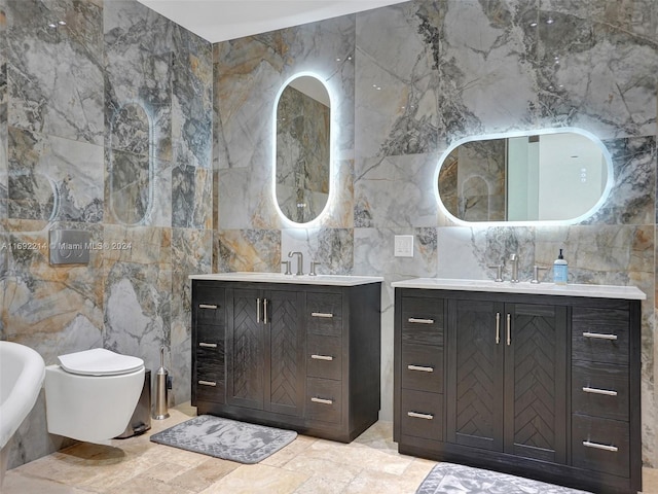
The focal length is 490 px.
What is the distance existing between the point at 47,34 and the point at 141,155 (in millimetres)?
884

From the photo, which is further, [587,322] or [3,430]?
[587,322]

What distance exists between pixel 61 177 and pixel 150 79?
103 centimetres

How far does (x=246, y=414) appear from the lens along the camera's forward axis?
124 inches

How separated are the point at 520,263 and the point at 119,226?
2524 millimetres

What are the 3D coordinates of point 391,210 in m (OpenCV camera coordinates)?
(0.42, -0.25, 3.28)

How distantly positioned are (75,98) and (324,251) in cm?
183

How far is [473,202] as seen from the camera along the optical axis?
3025 mm

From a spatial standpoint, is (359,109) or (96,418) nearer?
(96,418)

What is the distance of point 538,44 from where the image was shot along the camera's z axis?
2871mm

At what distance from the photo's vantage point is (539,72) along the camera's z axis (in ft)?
9.41

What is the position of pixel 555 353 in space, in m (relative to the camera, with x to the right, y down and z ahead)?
(1.10, 0.51, 2.35)

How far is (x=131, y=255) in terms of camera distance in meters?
3.25

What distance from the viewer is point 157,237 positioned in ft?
11.3

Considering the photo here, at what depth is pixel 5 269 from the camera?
250 cm

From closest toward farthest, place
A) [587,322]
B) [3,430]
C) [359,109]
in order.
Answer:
1. [3,430]
2. [587,322]
3. [359,109]

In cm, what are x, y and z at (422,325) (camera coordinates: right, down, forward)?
(51, 43, 266)

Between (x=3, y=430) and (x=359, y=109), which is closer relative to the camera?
(x=3, y=430)

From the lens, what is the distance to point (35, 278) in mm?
2646

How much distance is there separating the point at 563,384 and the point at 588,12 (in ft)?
6.74

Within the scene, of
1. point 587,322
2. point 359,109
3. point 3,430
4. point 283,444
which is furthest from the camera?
point 359,109

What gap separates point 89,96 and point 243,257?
152cm

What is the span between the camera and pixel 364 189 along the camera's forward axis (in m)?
3.36
